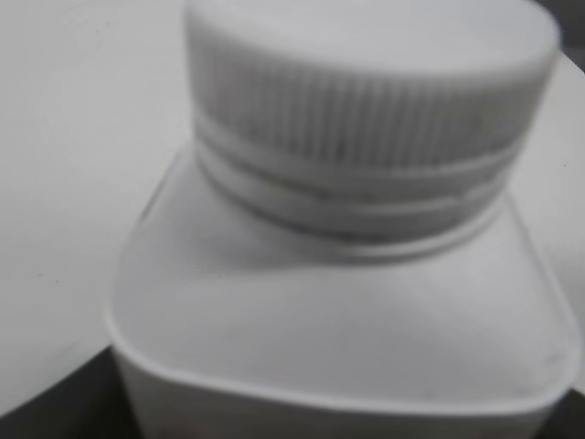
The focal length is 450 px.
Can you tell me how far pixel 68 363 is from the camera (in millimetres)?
147

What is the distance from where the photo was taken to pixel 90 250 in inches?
7.27

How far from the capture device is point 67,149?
0.237m

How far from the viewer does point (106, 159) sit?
23.3 centimetres

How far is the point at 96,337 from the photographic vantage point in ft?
0.508

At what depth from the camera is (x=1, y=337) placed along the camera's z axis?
0.503 ft

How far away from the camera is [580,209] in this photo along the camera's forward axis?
8.95 inches
